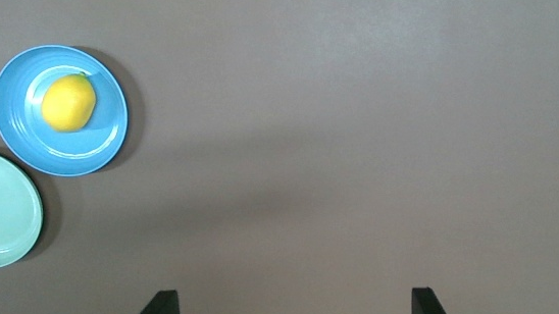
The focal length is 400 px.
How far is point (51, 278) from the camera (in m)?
0.667
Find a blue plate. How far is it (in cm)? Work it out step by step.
Position in the image: (79, 153)
Edges: (60, 46), (60, 175)
Apparent size = 175 - 46 = 129 px
Real size: about 19.7 cm
Depth = focal length * real size / apparent size = 400 * 19.7 / 129 = 61.1 cm
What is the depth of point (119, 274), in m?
0.668
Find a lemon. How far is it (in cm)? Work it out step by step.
Position in the image: (69, 98)
Edges: (68, 75), (68, 131)
Apparent size = 131 - 75 = 56 px
Real size: about 7.9 cm
Depth = focal length * real size / apparent size = 400 * 7.9 / 56 = 56.4 cm
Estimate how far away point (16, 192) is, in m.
0.623
